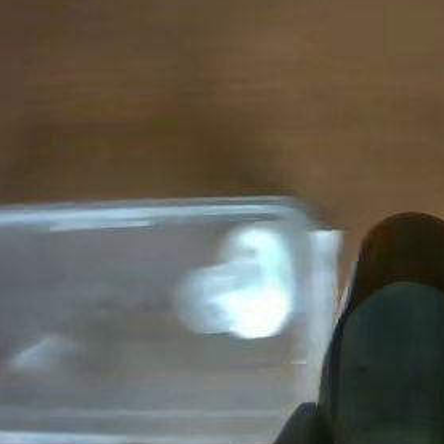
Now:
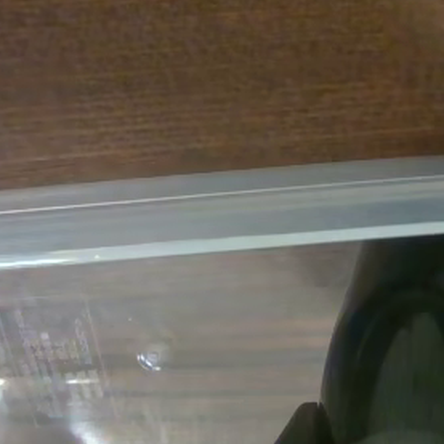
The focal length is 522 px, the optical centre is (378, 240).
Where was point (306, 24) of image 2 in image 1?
[207, 160]
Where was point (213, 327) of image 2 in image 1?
[159, 288]
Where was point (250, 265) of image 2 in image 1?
[178, 259]
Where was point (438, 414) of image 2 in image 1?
moved
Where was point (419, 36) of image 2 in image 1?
[250, 166]
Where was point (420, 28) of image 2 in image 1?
[250, 163]
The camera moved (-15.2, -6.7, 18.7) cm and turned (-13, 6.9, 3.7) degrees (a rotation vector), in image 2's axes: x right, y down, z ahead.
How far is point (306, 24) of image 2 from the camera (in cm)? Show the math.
In image 1: (207, 160)
Lens distortion: small
Corrected for the turn = (207, 160) rotated by (13, -6.9, -3.7) degrees = (111, 39)
Disparity in x = 111 - 306 = -195 px
Pixels from centre = 111 - 378 = -267 px
Depth = (focal length * move right - pixels from centre * move ahead) / disparity = (522 * (-15.2) - (-267) * 18.7) / (-195) = (-7934.4 - (-4992.9)) / (-195) = -2941.5 / (-195) = 15.1 cm
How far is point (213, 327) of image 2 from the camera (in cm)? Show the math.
In image 1: (159, 288)
Lens distortion: small
Corrected for the turn = (159, 288) rotated by (13, -6.9, -3.7) degrees = (80, 185)
Disparity in y = 185 - 327 = -142 px
Pixels from centre = 185 - 240 = -55 px
Depth = (focal length * move down - pixels from centre * move ahead) / disparity = (522 * (-6.7) - (-55) * 18.7) / (-142) = (-3497.4 - (-1028.5)) / (-142) = -2468.9 / (-142) = 17.4 cm
